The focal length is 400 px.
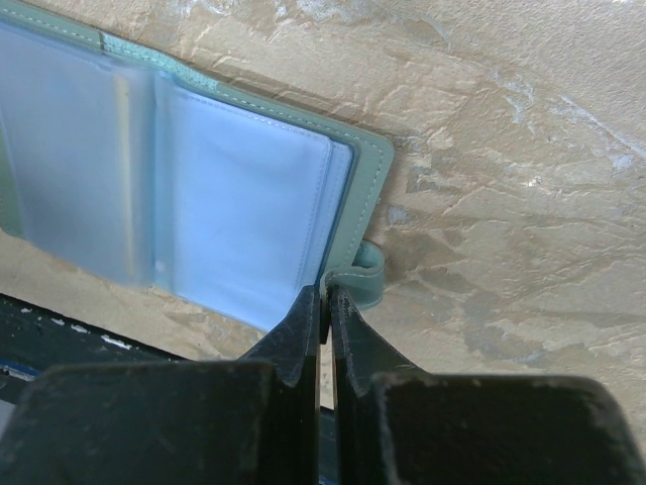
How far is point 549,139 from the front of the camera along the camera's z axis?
11.5 centimetres

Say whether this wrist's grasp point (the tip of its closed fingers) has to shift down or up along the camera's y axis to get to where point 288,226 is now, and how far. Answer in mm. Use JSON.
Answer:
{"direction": "up", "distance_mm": 26}

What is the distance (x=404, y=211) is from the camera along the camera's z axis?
139 millimetres

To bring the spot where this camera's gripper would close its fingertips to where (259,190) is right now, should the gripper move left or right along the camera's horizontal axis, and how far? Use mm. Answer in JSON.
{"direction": "left", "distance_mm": 23}

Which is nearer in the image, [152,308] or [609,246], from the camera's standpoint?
[609,246]

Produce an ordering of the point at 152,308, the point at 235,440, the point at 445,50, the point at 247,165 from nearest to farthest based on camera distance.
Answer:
the point at 235,440 < the point at 445,50 < the point at 247,165 < the point at 152,308

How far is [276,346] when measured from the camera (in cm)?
8.8

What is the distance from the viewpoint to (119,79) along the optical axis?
0.125m

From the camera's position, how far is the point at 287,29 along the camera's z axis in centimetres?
11.6

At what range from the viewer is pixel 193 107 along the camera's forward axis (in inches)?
4.99

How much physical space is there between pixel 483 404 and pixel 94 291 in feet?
0.722

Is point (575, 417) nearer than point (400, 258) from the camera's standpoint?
Yes

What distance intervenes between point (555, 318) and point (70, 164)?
193mm

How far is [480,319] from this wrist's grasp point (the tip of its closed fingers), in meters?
0.062

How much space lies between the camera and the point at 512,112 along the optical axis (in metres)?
0.114

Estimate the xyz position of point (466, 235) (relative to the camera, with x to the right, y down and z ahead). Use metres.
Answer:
(0.047, -0.004, 0.138)

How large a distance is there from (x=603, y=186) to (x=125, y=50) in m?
0.155

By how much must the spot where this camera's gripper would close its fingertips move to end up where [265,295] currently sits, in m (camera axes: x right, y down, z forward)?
(-0.025, 0.001, 0.013)

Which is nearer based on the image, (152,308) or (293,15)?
(293,15)

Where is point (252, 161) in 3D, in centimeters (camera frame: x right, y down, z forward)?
(-2.6, -2.9, 13.0)

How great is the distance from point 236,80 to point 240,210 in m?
0.043

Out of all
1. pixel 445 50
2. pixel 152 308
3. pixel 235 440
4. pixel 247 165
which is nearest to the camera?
pixel 235 440

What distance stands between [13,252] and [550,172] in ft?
0.808

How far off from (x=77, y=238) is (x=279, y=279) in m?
0.093

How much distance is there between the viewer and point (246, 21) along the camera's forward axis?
0.117 meters

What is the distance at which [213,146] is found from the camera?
0.131m

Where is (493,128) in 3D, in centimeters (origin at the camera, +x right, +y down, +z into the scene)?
(4.8, -3.6, 11.7)
